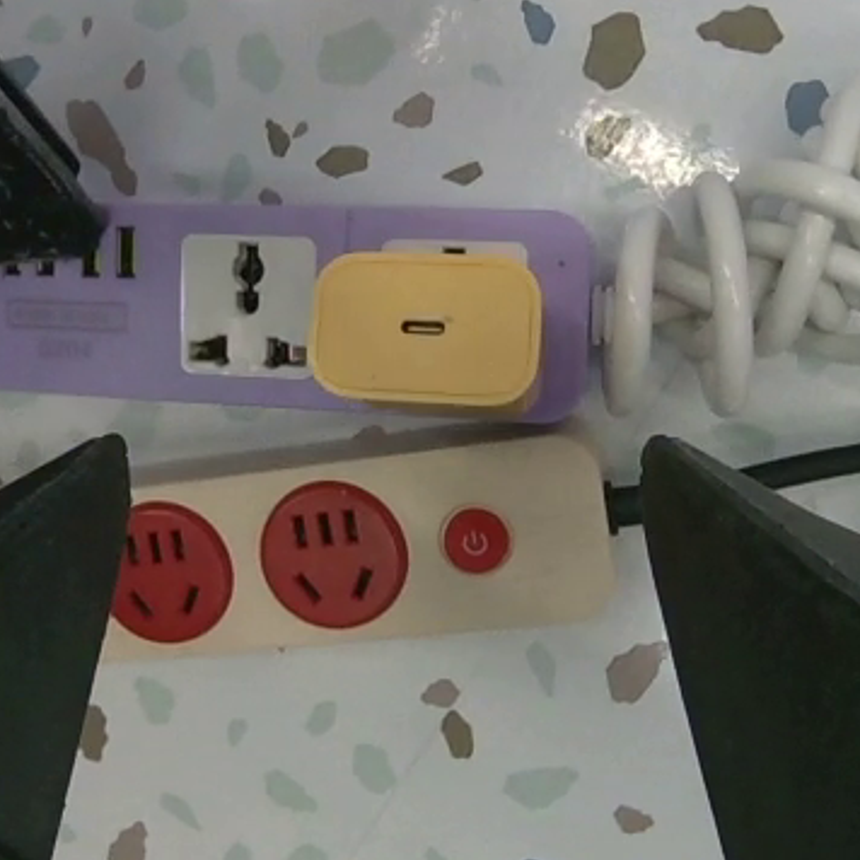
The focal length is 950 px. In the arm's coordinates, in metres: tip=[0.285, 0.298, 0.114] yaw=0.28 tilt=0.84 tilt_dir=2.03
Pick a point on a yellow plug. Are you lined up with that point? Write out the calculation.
Yellow plug: pixel (428, 332)
Spot straight below the gripper: (441, 409)
Gap right in the image: about 0.003 m
Gap up in the image: about 0.019 m
Image right, in the arm's axes = (cos(yaw), sin(yaw)) = (cos(0.28), sin(0.28)) = (0.961, 0.276)
Image up, in the arm's axes = (-sin(yaw), cos(yaw)) = (-0.276, 0.961)
Move = gap right * image right + gap up * image up = 0.003 * (0.961, 0.276) + 0.019 * (-0.276, 0.961) = (-0.002, 0.019) m
Goal = tip + move = (0.285, 0.298) + (-0.002, 0.019) = (0.283, 0.317) m
Distance to move = sqrt((-0.002)^2 + 0.019^2) = 0.019 m
Lined up (within 0.02 m)? 0.019 < 0.02, so yes
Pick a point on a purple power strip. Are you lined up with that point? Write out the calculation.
Purple power strip: pixel (68, 329)
Spot straight below the gripper: (441, 409)
Gap right in the image: about -0.095 m
Gap up in the image: about 0.017 m
Image right, in the arm's axes = (cos(yaw), sin(yaw)) = (cos(0.28), sin(0.28)) = (0.961, 0.276)
Image up, in the arm's axes = (-sin(yaw), cos(yaw)) = (-0.276, 0.961)
Move = gap right * image right + gap up * image up = -0.095 * (0.961, 0.276) + 0.017 * (-0.276, 0.961) = (-0.096, -0.010) m
Goal = tip + move = (0.285, 0.298) + (-0.096, -0.010) = (0.189, 0.288) m
Distance to move = sqrt((-0.096)^2 + (-0.010)^2) = 0.097 m
Lined up (within 0.02 m)? 0.097 >= 0.02, so no
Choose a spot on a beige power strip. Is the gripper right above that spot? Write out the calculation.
Beige power strip: pixel (498, 537)
Spot straight below the gripper: (441, 409)
Gap right in the image: about 0.012 m
Gap up in the image: about -0.031 m
Image right, in the arm's axes = (cos(yaw), sin(yaw)) = (cos(0.28), sin(0.28)) = (0.961, 0.276)
Image up, in the arm's axes = (-sin(yaw), cos(yaw)) = (-0.276, 0.961)
Move = gap right * image right + gap up * image up = 0.012 * (0.961, 0.276) + (-0.031) * (-0.276, 0.961) = (0.020, -0.026) m
Goal = tip + move = (0.285, 0.298) + (0.020, -0.026) = (0.305, 0.272) m
Distance to move = sqrt(0.020^2 + (-0.026)^2) = 0.033 m
Lined up (within 0.02 m)? 0.033 >= 0.02, so no
